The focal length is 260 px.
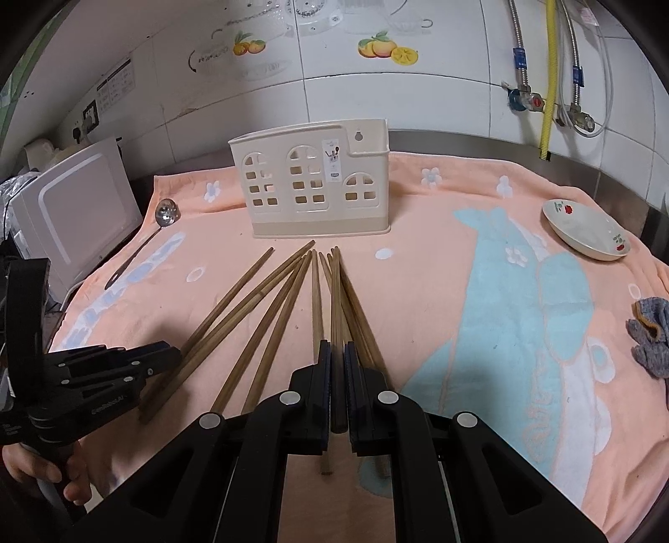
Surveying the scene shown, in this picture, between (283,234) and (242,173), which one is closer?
(242,173)

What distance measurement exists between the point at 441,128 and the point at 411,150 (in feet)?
0.253

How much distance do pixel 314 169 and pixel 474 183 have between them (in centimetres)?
29.3

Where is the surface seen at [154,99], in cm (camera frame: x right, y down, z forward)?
(-40.0, -41.4, 35.4)

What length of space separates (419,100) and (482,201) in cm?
20.8

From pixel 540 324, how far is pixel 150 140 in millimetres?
775

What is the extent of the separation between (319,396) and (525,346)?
192 mm

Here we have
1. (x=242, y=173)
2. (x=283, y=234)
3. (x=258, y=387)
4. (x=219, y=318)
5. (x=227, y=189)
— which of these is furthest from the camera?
(x=227, y=189)

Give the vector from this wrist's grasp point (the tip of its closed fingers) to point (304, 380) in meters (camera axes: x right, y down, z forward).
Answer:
(-0.011, -0.003, -0.045)

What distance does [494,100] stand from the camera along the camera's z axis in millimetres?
300

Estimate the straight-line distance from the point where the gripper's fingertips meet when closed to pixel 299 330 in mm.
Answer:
90

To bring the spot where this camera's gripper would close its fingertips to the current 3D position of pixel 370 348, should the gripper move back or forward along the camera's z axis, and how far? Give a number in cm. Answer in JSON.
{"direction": "forward", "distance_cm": 6.0}

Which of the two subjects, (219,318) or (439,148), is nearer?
(219,318)

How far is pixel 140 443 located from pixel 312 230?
30.5 centimetres

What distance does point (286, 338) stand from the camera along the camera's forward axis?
20.9cm

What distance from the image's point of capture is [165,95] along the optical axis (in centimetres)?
35.2

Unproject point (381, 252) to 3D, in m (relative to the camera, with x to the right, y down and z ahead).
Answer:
(0.055, -0.037, 0.292)

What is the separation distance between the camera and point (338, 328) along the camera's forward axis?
0.669 ft

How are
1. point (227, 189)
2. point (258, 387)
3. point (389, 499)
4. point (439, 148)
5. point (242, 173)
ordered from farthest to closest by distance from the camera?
point (227, 189)
point (439, 148)
point (242, 173)
point (258, 387)
point (389, 499)

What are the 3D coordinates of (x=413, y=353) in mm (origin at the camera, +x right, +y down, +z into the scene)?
(61, 53, 185)

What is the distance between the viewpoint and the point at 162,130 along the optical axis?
40.9cm

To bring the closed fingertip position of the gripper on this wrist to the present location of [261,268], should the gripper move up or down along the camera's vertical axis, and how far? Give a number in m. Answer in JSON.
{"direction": "up", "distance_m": 0.055}

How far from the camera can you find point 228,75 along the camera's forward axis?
13.17 inches

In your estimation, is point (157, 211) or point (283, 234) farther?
point (157, 211)

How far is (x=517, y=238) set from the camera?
11.52 inches

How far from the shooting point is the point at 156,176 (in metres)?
0.434

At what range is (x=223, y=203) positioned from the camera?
455 millimetres
